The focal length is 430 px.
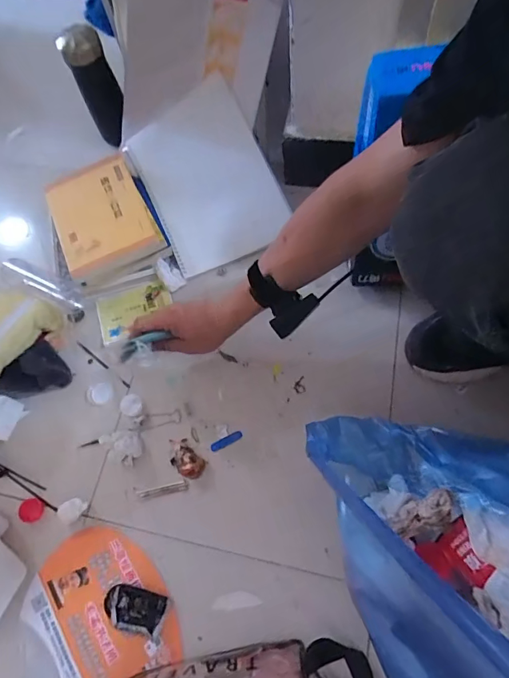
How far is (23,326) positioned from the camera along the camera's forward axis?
2.001ft

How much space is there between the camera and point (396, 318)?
645mm

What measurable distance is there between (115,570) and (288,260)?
0.45m

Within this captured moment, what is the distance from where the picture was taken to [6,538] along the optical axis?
56.2 cm

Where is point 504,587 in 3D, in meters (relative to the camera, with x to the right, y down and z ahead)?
(0.209, 0.208, 0.358)

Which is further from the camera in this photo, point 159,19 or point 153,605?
point 159,19

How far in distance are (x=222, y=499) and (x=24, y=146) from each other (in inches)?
30.69

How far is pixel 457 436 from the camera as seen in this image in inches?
18.50

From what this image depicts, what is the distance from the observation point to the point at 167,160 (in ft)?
2.28

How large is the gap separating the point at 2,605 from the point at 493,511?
0.56m

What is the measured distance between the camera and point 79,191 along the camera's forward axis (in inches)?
26.79

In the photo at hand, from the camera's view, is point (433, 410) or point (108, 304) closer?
point (433, 410)

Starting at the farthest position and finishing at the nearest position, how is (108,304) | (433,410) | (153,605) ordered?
(108,304), (433,410), (153,605)

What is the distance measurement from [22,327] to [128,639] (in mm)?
430

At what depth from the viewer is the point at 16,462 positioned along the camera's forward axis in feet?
1.97

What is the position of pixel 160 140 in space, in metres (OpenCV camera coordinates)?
(-0.152, -0.321, 0.695)

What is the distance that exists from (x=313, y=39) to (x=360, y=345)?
41.0 centimetres

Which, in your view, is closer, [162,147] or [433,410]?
[433,410]

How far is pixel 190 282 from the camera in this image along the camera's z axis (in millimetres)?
694

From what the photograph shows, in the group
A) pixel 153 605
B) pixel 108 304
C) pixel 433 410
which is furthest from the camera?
pixel 108 304

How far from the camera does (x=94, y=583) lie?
0.55 meters

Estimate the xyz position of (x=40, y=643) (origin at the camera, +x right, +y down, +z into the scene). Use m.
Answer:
(-0.262, 0.372, 0.525)

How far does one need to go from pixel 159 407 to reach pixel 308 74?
50.5 cm
